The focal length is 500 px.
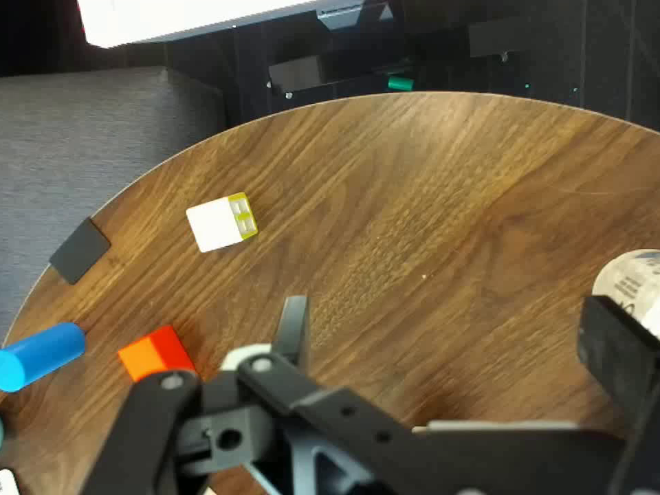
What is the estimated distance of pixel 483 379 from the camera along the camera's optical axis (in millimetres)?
342

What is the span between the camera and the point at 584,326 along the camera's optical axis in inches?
6.11

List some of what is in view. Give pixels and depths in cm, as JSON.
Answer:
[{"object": "small cube", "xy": [218, 224], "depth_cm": 32.9}]

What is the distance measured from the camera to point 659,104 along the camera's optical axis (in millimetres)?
1192

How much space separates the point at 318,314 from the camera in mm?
359

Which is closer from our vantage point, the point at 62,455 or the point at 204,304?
the point at 204,304

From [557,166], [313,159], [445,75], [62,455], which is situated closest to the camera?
[557,166]

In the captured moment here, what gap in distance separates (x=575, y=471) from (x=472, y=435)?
1.8 centimetres

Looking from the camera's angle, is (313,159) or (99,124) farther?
(99,124)

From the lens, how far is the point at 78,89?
1.089 metres

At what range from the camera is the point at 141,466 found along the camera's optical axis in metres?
0.085

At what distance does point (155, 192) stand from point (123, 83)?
0.837 m

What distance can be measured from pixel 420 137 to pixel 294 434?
10.08 inches

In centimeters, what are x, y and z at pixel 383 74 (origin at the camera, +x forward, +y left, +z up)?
(132.5, -14.1, 45.5)

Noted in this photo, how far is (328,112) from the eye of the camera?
32.8cm

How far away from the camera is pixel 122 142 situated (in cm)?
109.3

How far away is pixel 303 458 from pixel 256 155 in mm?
275

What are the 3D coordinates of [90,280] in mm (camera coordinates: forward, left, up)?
(394, 183, -25)
